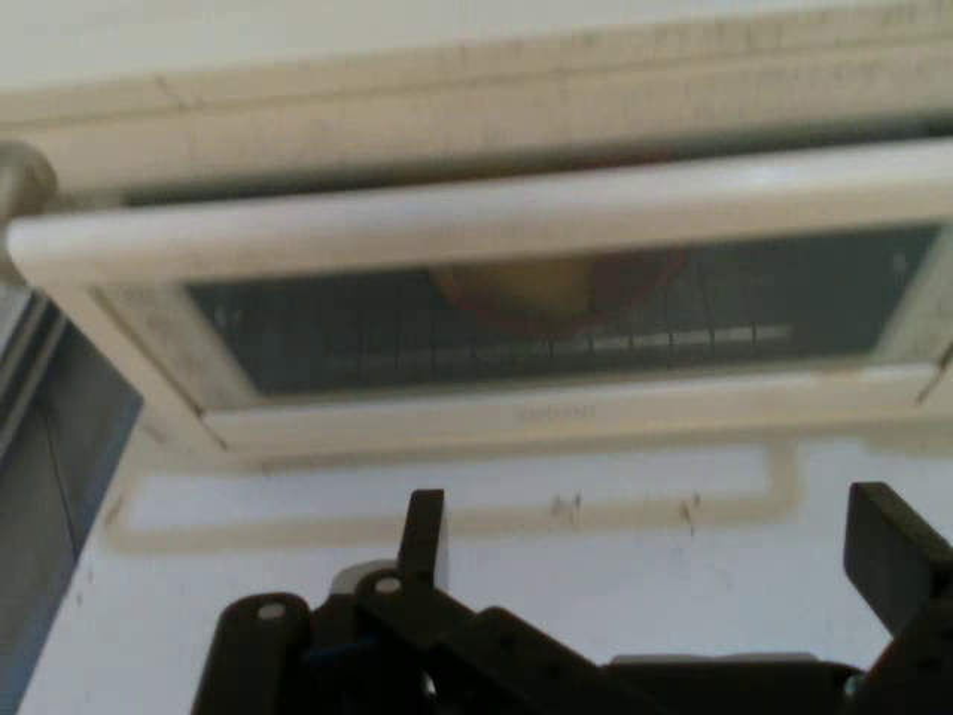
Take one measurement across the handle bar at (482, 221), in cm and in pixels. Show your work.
Real size ≈ 2.5 cm
Edges: (480, 184), (486, 260)
Size in pixels = sqrt((486 - 480)^2 + (260 - 184)^2) = 76 px
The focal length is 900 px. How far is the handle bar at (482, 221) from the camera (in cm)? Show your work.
Depth = focal length * real size / size in pixels = 900 * 2.5 / 76 = 29.6 cm
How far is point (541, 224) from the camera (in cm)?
27.8
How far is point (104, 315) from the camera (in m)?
0.40
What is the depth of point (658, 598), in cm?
49.7
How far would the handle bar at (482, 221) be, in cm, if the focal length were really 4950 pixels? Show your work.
Depth = focal length * real size / size in pixels = 4950 * 2.5 / 76 = 162.8 cm
